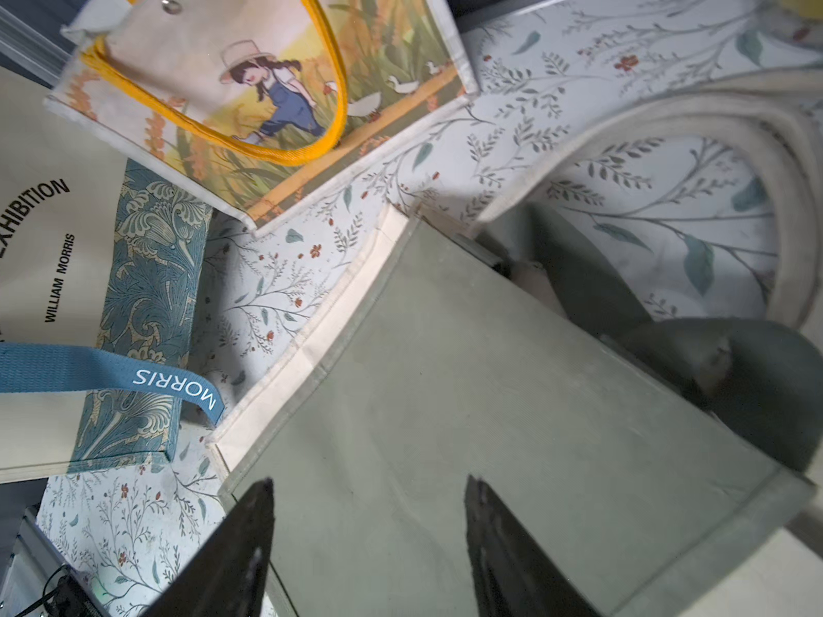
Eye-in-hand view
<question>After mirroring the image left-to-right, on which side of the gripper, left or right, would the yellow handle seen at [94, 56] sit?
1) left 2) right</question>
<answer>2</answer>
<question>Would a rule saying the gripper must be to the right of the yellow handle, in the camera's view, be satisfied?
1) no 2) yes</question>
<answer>2</answer>
